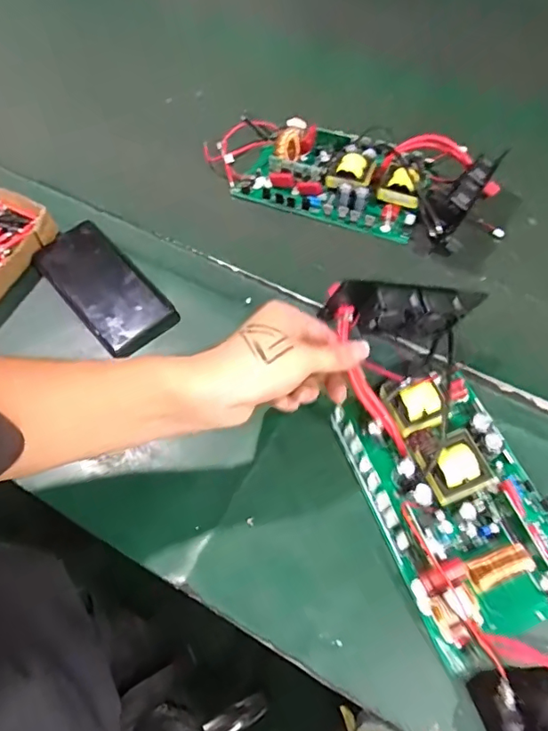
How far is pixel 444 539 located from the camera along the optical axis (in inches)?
15.65

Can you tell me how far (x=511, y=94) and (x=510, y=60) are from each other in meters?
0.04

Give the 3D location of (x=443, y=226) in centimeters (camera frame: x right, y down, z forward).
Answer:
(17.9, -14.7, 54.0)

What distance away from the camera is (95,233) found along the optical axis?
552 millimetres

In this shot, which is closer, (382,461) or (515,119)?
(382,461)

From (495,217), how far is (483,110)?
24.4 centimetres

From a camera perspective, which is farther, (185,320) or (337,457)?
(185,320)

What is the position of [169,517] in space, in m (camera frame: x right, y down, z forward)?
(-0.086, 0.125, 0.422)

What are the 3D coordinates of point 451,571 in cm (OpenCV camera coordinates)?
(12.7, 14.8, 36.8)

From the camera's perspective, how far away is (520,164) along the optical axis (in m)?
0.75

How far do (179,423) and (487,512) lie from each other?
0.25 m

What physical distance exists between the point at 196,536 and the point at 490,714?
0.23 metres

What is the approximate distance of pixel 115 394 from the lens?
333 millimetres

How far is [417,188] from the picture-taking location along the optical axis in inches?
22.74

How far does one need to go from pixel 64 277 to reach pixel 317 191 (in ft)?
0.97

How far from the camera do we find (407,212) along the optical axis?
565 mm

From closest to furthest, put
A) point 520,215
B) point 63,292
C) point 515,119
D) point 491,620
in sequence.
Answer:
point 491,620, point 63,292, point 520,215, point 515,119

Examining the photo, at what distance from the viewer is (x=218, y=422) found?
1.195 feet

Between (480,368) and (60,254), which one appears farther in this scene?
(60,254)

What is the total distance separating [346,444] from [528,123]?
1.897 feet

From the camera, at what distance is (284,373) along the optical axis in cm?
35.5

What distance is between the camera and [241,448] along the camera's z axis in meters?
0.45

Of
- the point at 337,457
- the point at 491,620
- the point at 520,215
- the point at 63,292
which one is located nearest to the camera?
the point at 491,620
